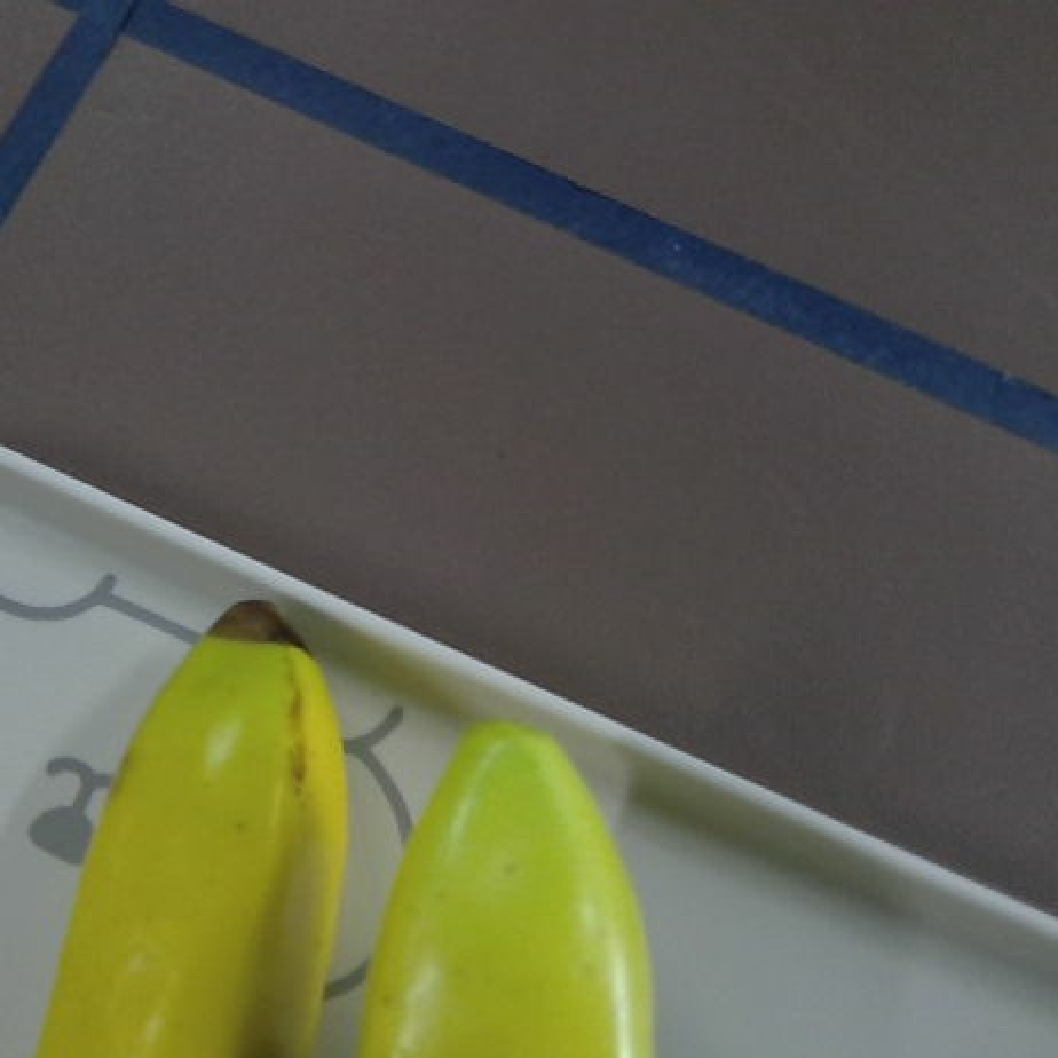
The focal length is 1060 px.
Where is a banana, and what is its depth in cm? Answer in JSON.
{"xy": [191, 972], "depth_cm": 13.2}
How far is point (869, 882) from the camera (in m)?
0.166
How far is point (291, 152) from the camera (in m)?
0.201
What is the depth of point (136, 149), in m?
0.202
